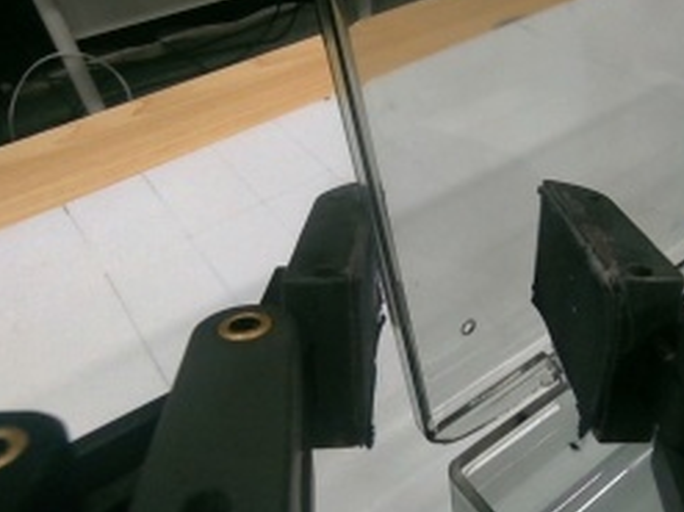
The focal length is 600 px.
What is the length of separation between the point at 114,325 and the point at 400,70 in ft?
0.50

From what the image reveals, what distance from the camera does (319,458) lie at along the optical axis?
0.16 metres

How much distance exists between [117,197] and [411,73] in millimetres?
195

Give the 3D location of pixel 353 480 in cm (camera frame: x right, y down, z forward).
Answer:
(0.3, 5.7, 15.2)

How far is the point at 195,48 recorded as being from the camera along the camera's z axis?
189.5 centimetres

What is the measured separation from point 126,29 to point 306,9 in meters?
0.65

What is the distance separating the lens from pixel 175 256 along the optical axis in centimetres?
22.3

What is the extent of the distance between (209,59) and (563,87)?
1873mm

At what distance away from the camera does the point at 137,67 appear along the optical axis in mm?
1838

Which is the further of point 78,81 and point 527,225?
point 78,81

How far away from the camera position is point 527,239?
104 mm

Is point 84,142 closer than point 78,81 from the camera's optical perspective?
Yes

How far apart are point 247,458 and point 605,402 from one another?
47 millimetres

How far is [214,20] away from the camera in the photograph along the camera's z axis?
1.89 metres

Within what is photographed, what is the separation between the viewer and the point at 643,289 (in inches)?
2.80

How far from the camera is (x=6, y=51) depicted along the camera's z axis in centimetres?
139.1

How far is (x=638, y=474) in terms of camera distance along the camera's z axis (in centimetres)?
13.9

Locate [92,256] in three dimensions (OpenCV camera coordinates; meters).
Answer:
(-0.087, 0.000, 0.228)

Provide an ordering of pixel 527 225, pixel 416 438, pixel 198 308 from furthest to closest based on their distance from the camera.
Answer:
pixel 198 308, pixel 416 438, pixel 527 225

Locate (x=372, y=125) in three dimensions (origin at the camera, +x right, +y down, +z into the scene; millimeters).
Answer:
(4, -18, 82)

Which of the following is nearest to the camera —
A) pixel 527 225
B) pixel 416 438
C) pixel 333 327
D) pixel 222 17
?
pixel 333 327

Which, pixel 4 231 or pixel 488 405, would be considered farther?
pixel 4 231

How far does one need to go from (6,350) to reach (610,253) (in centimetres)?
18.8
